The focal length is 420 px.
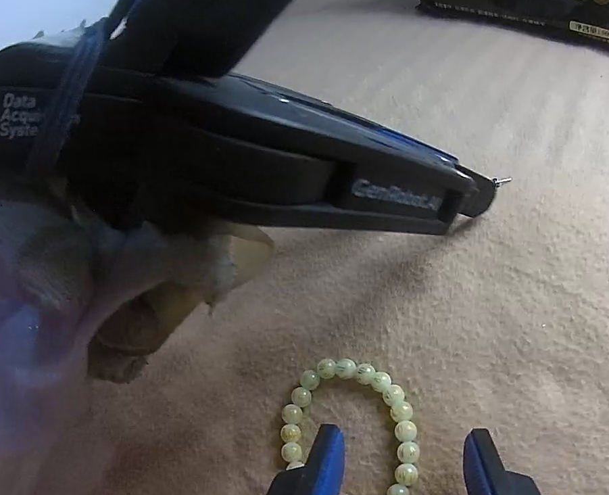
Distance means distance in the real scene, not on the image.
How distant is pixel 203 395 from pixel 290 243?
0.271 ft

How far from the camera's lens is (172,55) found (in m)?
0.066

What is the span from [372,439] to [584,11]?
342mm

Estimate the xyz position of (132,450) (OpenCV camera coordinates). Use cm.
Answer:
(-8.7, 8.9, 16.9)

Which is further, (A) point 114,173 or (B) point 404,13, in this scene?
(B) point 404,13

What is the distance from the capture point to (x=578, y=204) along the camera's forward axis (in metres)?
0.163

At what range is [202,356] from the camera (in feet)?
0.605

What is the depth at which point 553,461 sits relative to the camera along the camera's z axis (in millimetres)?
104

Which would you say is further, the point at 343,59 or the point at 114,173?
the point at 343,59

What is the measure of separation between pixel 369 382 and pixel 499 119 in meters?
0.170

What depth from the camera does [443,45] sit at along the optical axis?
29.5cm

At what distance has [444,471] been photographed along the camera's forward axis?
0.117 metres

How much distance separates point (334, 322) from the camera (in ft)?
0.555

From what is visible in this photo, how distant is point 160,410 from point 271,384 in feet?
0.195

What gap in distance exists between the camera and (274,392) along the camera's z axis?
0.527ft

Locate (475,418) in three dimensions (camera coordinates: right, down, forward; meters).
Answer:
(0.057, 0.058, 0.124)

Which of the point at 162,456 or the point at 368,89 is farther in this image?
the point at 368,89
